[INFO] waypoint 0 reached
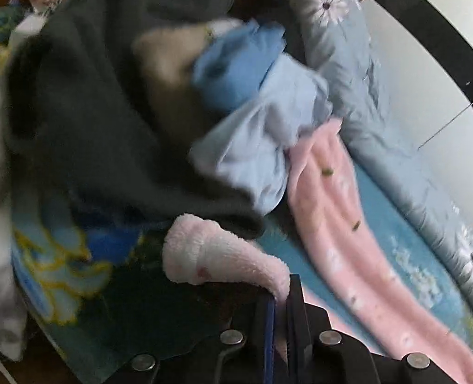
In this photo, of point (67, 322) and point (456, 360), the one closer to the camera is point (67, 322).
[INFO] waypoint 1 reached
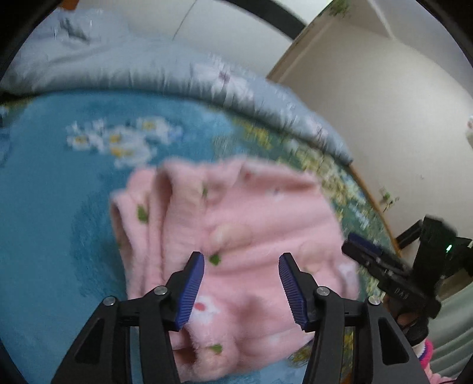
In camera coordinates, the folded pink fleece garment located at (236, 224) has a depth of 16 cm.
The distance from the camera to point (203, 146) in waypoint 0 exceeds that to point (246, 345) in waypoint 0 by 7 cm.
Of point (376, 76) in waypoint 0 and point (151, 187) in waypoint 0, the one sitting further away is point (376, 76) in waypoint 0.
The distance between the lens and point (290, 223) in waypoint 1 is 19 cm.
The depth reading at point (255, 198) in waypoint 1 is 19 cm.
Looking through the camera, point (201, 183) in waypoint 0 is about 18 cm away.
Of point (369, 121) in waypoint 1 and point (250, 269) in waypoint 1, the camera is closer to point (250, 269) in waypoint 1.
